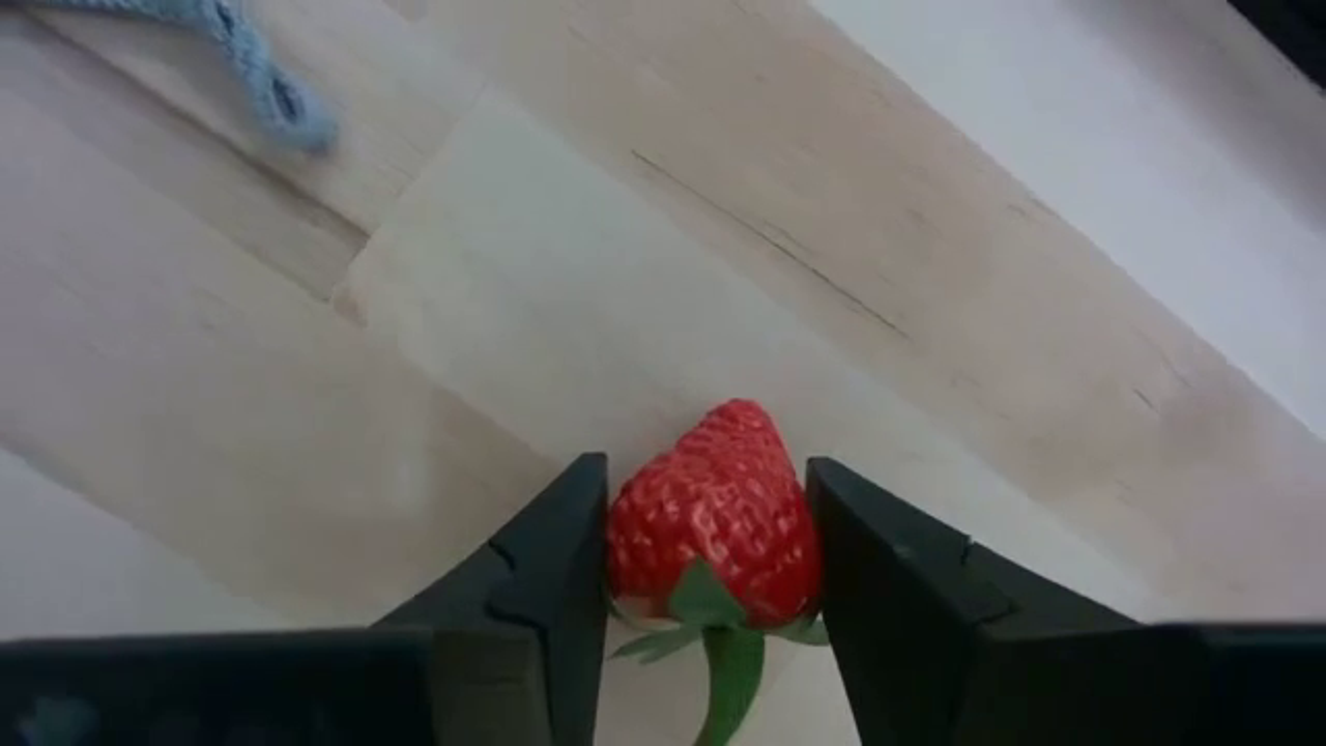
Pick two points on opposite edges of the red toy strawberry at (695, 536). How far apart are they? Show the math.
Actual size: about 2.9 cm
Edge pixels: (640, 473), (782, 635)
Size in pixels = sqrt((782 - 640)^2 + (635 - 473)^2) = 215 px
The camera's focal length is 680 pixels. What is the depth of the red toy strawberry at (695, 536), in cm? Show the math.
Distance = focal length * actual size / size in pixels = 680 * 2.9 / 215 = 9.2 cm
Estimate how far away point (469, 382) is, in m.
0.110
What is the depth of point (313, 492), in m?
0.107
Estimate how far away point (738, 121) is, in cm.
11.4
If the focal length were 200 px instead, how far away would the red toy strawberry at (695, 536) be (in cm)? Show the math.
Distance = focal length * actual size / size in pixels = 200 * 2.9 / 215 = 2.7 cm
